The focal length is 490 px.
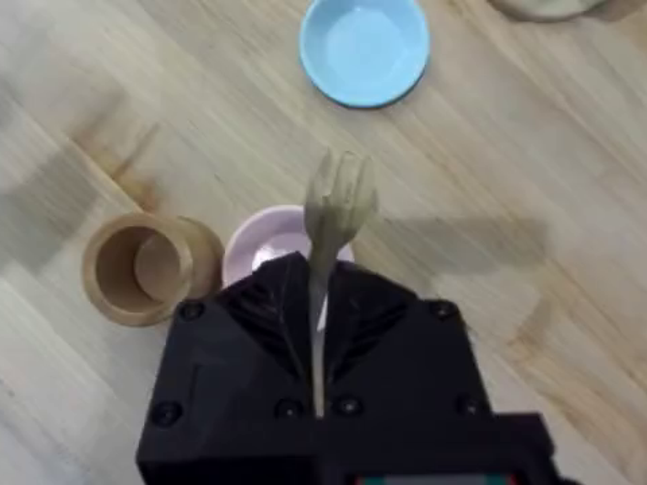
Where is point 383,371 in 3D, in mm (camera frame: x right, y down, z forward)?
(15, 32, 122)

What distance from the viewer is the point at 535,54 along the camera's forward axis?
31.0 cm

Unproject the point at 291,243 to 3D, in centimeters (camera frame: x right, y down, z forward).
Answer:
(-2.0, 0.0, 30.1)

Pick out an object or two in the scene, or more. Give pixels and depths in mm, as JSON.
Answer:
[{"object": "fork", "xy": [333, 217], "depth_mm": 201}, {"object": "pink plate", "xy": [259, 249], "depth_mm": 301}, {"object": "container", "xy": [146, 267], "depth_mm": 294}]

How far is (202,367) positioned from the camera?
123 millimetres

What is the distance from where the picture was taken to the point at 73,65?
0.31 meters

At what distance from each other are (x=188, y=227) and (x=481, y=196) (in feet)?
0.58

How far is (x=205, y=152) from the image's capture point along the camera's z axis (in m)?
0.31

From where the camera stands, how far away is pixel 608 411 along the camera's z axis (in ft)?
1.00

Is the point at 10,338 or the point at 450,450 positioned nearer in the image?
the point at 450,450

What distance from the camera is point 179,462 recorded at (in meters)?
0.10

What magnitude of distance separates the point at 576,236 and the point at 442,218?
0.08m

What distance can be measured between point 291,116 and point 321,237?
13.5cm

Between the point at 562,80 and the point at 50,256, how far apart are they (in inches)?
13.35

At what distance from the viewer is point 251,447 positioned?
0.10 meters

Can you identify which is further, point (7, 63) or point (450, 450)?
point (7, 63)

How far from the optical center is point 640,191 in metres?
0.31
